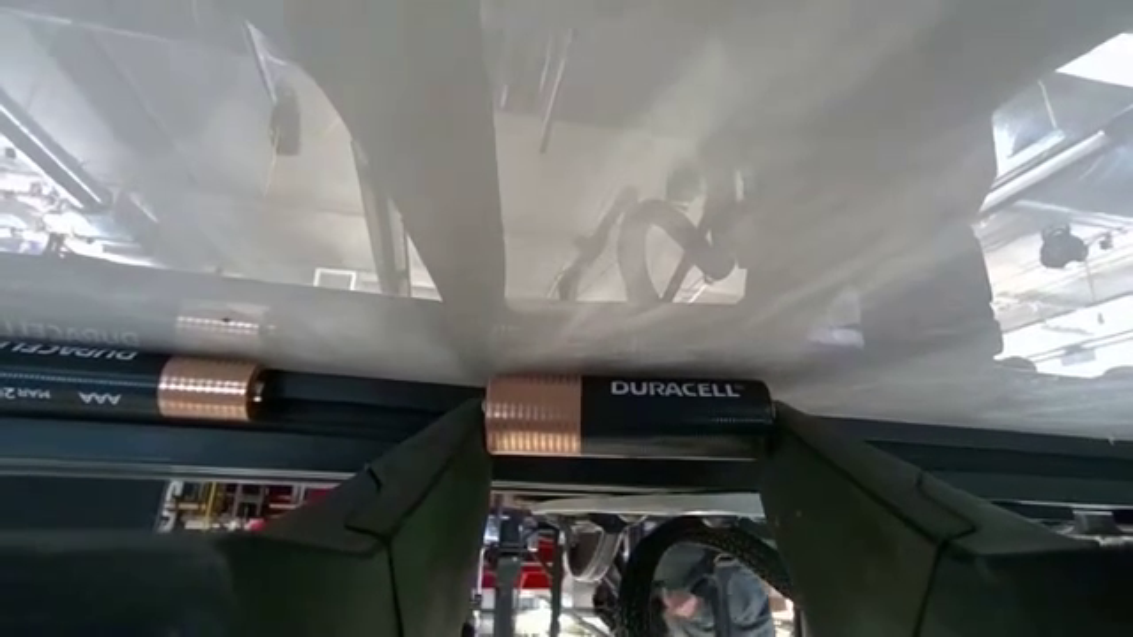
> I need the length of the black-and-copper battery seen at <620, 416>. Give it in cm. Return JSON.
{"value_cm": 4.8}
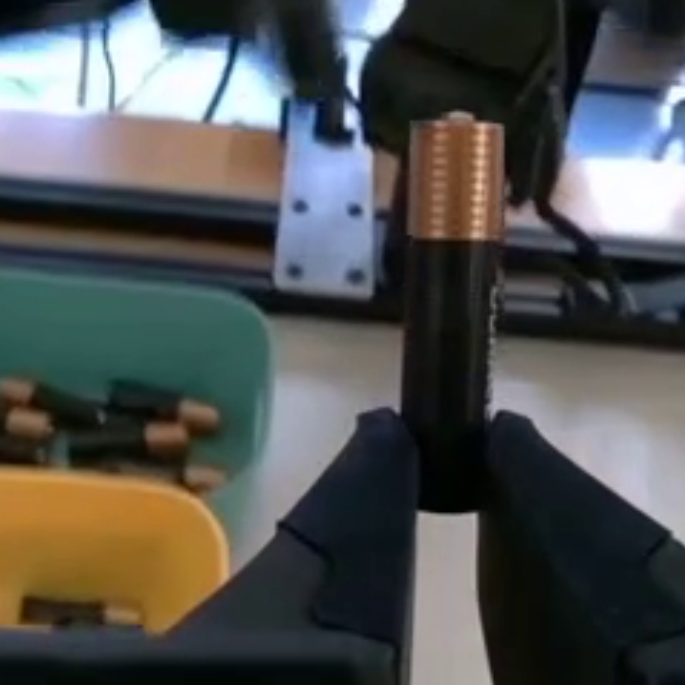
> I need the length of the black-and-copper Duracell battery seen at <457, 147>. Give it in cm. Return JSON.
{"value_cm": 4.2}
